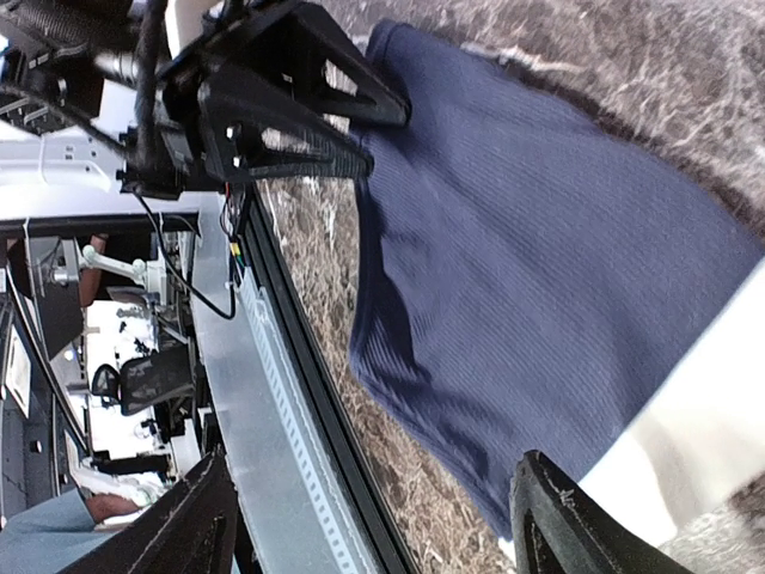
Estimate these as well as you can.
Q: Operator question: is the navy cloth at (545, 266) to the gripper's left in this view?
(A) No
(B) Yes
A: A
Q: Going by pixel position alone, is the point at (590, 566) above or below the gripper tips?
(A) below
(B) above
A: A
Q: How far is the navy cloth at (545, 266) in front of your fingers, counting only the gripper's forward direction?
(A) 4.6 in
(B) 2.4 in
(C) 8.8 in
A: B
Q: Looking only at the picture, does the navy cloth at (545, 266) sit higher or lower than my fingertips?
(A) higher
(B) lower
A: A
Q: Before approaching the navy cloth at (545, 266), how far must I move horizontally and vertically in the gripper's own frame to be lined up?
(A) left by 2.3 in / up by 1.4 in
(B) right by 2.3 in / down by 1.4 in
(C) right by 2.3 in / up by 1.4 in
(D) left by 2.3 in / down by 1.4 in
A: C
